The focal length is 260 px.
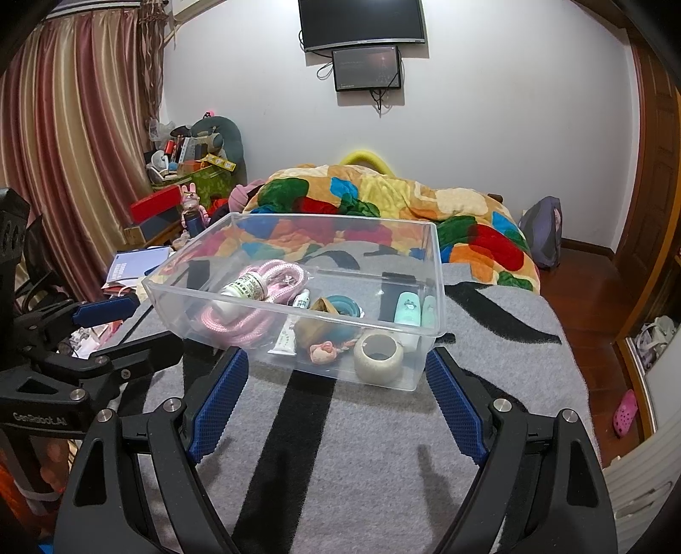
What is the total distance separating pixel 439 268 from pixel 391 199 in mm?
683

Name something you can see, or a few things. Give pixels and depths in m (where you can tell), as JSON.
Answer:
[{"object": "mint bottle", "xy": [407, 307], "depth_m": 0.243}, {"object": "tape roll", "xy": [378, 354], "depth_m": 0.168}, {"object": "clear plastic bin", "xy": [439, 273]}, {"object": "white bottle", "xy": [247, 288], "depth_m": 0.224}, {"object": "pink rope coil", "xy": [238, 324]}, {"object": "small pink toy", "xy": [324, 352], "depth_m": 0.181}]

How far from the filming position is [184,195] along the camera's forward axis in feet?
3.450

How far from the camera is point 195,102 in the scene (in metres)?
1.493

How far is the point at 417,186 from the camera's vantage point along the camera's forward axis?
2.655 feet

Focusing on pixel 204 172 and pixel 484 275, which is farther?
pixel 204 172

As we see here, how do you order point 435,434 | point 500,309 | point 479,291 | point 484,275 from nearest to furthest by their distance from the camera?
point 435,434, point 500,309, point 479,291, point 484,275

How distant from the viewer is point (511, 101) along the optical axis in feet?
3.403

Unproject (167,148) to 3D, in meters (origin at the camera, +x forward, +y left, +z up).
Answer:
(1.526, 1.278, 1.025)

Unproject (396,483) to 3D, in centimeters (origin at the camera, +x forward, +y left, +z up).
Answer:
(12.7, -3.9, -12.7)

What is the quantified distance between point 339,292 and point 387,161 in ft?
5.012

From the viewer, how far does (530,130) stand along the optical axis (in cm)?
110.2

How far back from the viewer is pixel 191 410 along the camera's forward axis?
0.067m

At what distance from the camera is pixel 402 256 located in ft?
0.950

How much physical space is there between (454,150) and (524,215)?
636 millimetres

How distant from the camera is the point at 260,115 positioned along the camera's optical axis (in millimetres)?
1516

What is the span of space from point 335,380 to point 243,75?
6.599ft

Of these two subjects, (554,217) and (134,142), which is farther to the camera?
(134,142)
